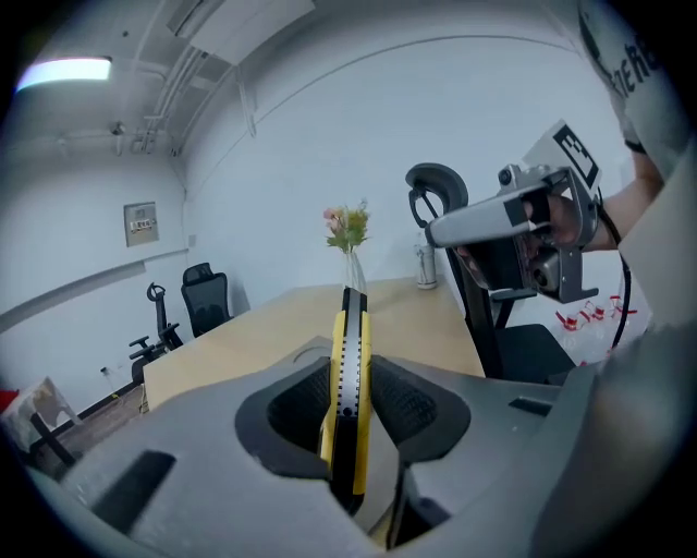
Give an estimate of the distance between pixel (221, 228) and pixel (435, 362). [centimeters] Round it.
~202 centimeters.

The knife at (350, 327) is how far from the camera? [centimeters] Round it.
~12 centimeters.

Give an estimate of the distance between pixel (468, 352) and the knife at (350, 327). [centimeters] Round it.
~30 centimeters.

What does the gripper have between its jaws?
It is holding a yellow and black utility knife.

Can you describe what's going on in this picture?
A fisheye view from a gripper shows a white-walled room with a light wooden table, flowers in a vase, black office chairs, and a person on the right holding a grey handheld device.

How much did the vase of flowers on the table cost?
I can't tell the price of the flowers from a photo.

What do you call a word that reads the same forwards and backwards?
A palindrome

